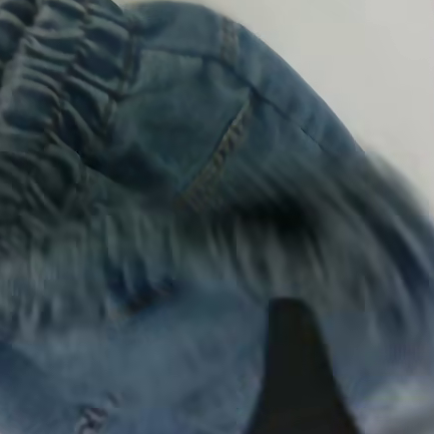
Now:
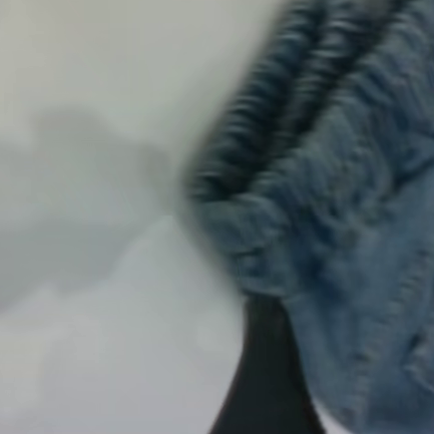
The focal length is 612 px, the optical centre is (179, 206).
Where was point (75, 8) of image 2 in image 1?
out of view
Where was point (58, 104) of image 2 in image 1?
out of view
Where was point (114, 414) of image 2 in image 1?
out of view
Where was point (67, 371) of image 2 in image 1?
out of view
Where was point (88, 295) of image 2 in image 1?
out of view
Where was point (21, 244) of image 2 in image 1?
out of view
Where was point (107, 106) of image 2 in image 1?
out of view
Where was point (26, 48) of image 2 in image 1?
out of view
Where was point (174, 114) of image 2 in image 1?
out of view
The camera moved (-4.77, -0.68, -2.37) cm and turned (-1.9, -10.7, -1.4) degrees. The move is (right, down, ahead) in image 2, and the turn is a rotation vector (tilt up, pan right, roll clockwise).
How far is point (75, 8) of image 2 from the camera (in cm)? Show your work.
Match in image 1: out of view, so can't triangulate
Estimated depth ≈ 18.5 cm
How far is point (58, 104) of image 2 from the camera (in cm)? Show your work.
Match in image 1: out of view, so can't triangulate
Estimated depth ≈ 18.9 cm
